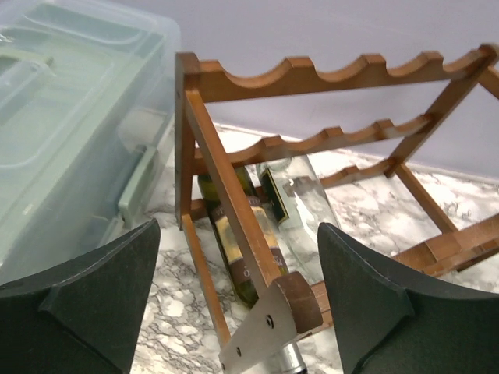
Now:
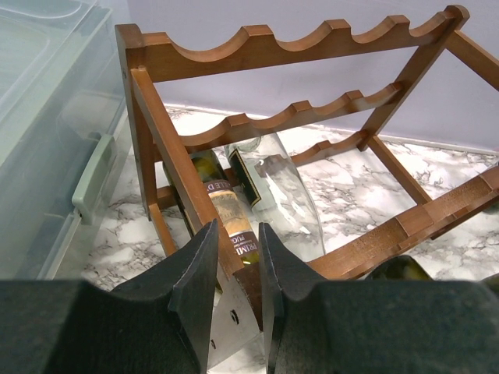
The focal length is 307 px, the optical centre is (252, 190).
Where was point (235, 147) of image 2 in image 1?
[267, 166]
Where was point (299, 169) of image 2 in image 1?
[326, 191]
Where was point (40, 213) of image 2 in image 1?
[91, 214]
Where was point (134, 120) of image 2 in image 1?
[181, 135]
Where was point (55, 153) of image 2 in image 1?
[109, 161]
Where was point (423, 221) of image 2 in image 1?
[452, 248]
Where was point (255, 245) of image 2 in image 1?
[281, 260]
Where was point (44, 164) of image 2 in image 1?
[100, 170]
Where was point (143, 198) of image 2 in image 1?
[176, 208]
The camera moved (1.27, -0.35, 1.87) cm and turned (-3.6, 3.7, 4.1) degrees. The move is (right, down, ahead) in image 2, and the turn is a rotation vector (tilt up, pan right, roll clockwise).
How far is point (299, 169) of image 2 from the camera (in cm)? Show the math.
Match in image 1: (326, 191)
Lens distortion: small
With the camera's turn undone = (326, 191) rotated by (3.6, -3.7, -4.1) degrees = (305, 167)
Shift in x = 305 − 299 = 6 px, too small to triangulate
Depth by eye ≈ 54.1 cm
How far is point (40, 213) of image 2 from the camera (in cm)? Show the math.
Match in image 1: (91, 214)
Lens distortion: small
With the camera's turn undone = (91, 214) rotated by (3.6, -3.7, -4.1) degrees = (67, 208)
Shift in x = 67 − 40 = 27 px
Pixels from centre = 67 − 252 = -185 px
Depth = (focal length × move right − pixels from centre × move ahead) / shift = (307 × 1.27 − (-185) × 1.87) / 27 = (389.89 − (-345.95)) / 27 = 735.84 / 27 = 27.3 cm
